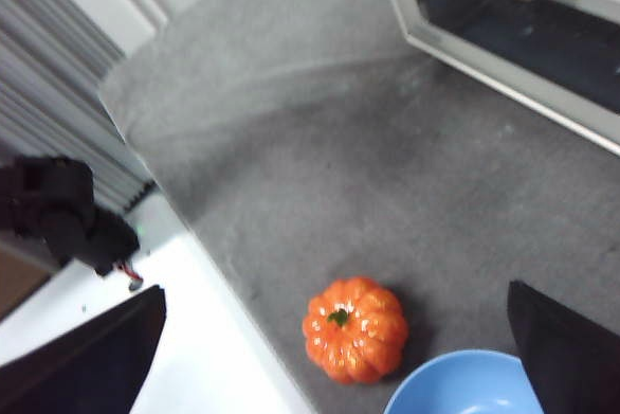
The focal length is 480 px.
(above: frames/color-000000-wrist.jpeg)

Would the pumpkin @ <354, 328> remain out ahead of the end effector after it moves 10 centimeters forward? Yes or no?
yes
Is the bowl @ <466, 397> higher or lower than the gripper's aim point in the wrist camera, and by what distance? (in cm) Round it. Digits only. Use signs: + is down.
+19
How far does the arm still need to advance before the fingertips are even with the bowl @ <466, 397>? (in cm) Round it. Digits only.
16
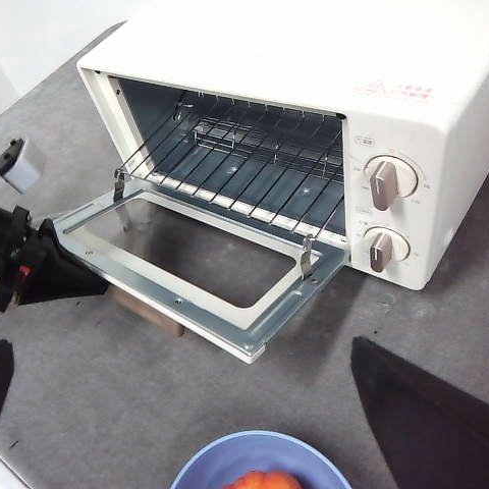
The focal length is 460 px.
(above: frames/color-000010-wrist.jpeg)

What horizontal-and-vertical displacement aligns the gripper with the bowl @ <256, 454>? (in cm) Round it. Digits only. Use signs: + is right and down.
+5, +20
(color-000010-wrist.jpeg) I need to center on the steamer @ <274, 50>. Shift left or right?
right
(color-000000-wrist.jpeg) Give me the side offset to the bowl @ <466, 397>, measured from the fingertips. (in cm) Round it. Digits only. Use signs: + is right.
+9
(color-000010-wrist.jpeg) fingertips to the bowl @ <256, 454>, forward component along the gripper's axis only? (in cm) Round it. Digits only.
16
